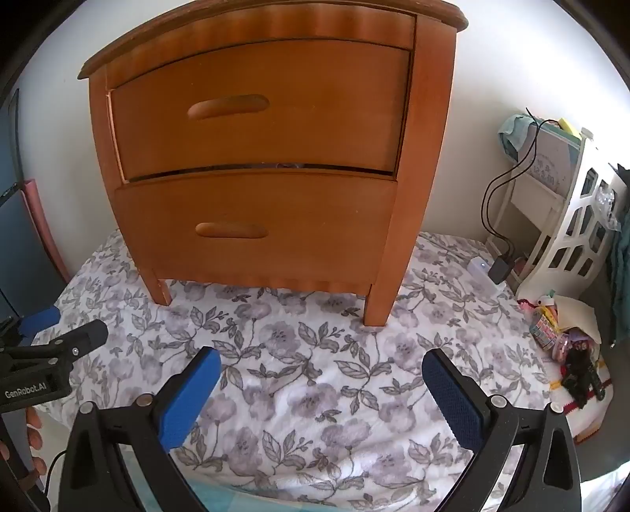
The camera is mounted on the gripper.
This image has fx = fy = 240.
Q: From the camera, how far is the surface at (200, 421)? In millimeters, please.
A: Somewhere near 274 millimeters.
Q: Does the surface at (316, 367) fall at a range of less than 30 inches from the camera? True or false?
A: True.
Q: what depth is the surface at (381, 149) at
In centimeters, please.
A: Maybe 22.7 centimeters.
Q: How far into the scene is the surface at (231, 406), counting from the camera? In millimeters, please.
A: Maybe 298 millimeters.
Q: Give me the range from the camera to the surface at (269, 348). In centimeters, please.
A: Roughly 37.5 centimeters.
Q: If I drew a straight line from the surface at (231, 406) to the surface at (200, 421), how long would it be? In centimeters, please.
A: Just about 5.5 centimeters.
